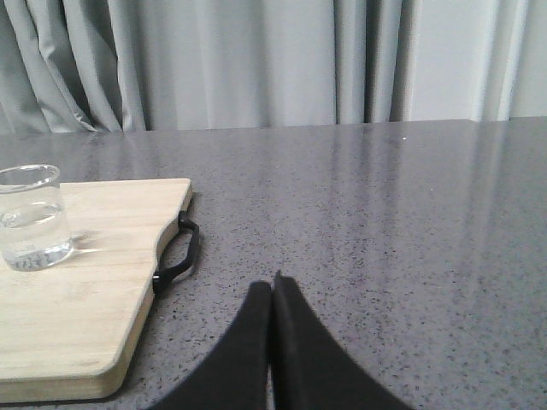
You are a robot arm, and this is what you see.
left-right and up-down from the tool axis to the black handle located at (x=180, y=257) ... 0.07 m to the left, 0.09 m down.
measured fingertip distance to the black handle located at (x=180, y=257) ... 0.23 m.
